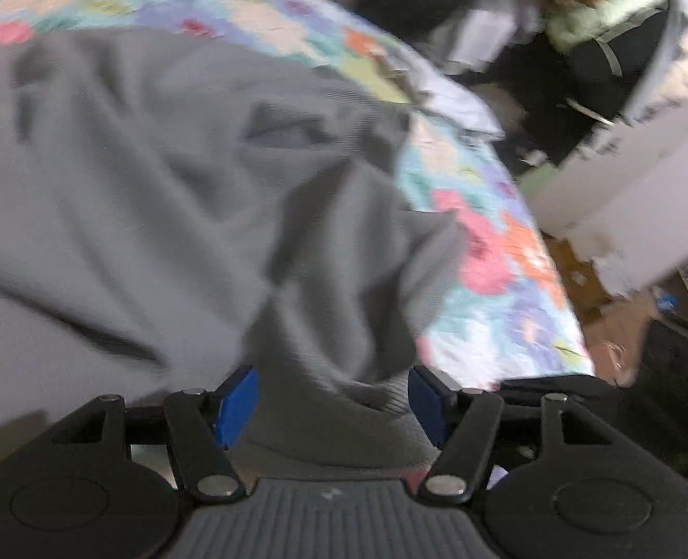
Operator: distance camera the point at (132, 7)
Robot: 0.303 m
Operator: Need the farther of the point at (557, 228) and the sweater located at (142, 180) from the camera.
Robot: the point at (557, 228)
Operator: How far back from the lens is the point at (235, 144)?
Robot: 0.235 m
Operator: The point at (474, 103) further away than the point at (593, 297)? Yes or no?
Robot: no
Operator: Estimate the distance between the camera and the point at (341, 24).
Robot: 0.681 m
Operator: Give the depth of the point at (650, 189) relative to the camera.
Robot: 2.495 m
